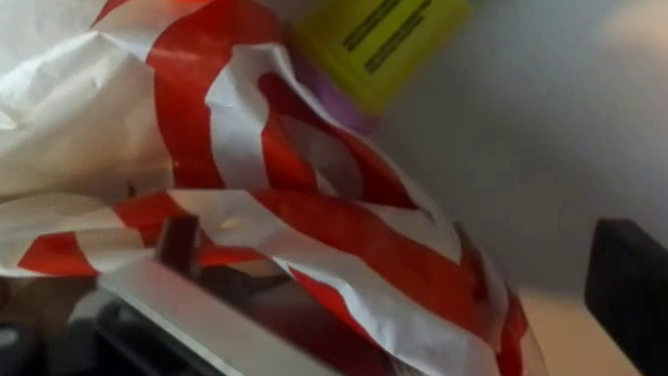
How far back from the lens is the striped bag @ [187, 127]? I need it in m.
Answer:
The striped bag @ [187, 127] is at a depth of 0.259 meters.
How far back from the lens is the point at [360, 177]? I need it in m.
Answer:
The point at [360, 177] is at a depth of 0.273 meters.
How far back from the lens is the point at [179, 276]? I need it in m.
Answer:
The point at [179, 276] is at a depth of 0.122 meters.
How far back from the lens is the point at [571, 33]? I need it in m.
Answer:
The point at [571, 33] is at a depth of 0.279 meters.
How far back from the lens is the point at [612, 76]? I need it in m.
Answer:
The point at [612, 76] is at a depth of 0.286 meters.
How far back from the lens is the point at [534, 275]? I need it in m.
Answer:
The point at [534, 275] is at a depth of 0.334 meters.
